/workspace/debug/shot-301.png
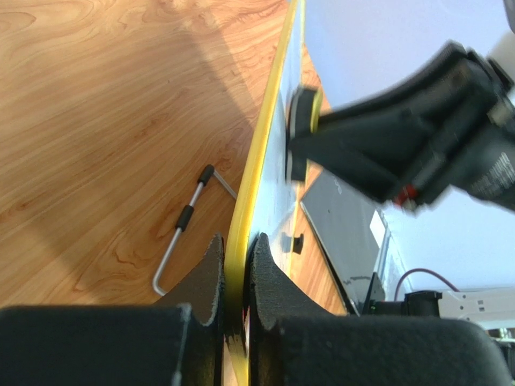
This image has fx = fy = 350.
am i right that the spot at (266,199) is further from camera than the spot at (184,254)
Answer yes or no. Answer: no
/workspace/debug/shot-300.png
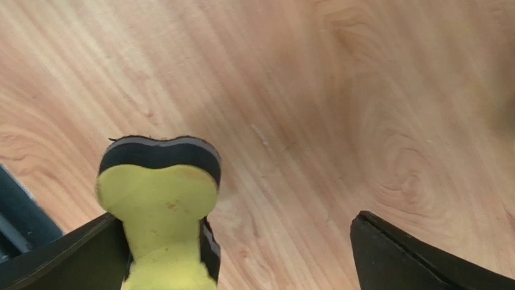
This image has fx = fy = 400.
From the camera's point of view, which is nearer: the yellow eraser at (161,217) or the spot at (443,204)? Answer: the yellow eraser at (161,217)
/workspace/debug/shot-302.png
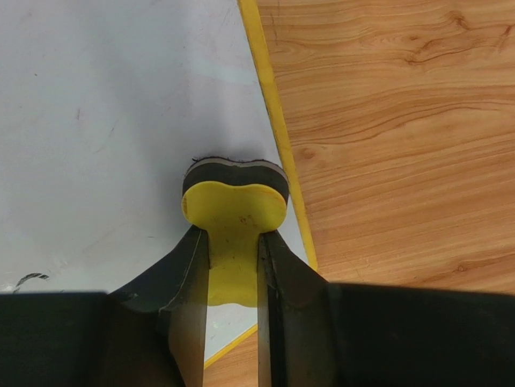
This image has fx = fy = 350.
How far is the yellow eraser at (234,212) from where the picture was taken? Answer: about 12.2 cm
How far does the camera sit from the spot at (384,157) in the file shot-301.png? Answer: about 23.8 cm
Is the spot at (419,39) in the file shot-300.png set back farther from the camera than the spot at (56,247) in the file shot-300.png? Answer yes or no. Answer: yes
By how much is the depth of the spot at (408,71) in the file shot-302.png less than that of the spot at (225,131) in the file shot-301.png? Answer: 17.9 cm
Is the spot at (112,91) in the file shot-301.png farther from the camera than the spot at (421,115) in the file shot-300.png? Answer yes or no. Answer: yes
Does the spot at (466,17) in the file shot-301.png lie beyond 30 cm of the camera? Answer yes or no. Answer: yes
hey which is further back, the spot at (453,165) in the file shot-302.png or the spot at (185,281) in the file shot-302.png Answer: the spot at (453,165) in the file shot-302.png
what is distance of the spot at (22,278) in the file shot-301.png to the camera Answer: about 21.3 cm
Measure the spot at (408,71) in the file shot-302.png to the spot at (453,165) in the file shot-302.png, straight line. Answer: about 7.8 cm
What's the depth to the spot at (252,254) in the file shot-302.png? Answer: about 13.1 cm
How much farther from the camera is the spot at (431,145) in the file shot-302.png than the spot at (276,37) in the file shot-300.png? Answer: 8.3 cm
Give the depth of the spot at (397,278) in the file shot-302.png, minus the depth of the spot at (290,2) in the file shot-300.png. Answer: 9.8 cm
